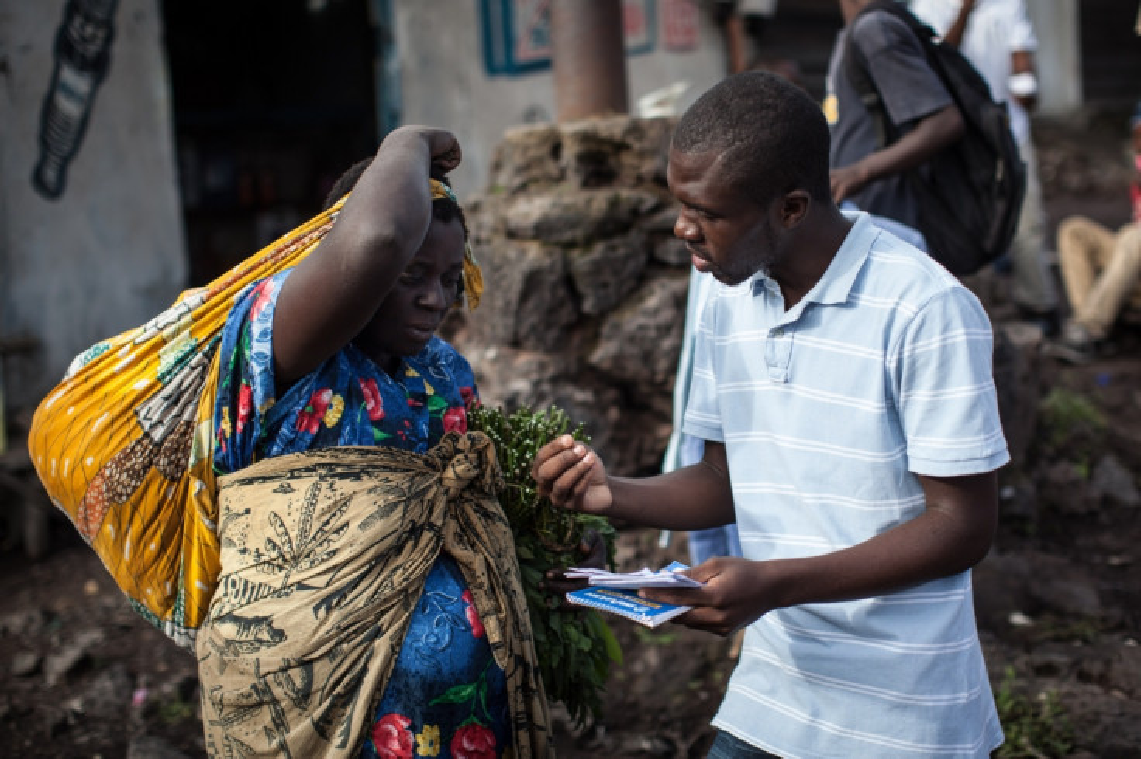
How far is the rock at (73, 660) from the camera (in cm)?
395.5
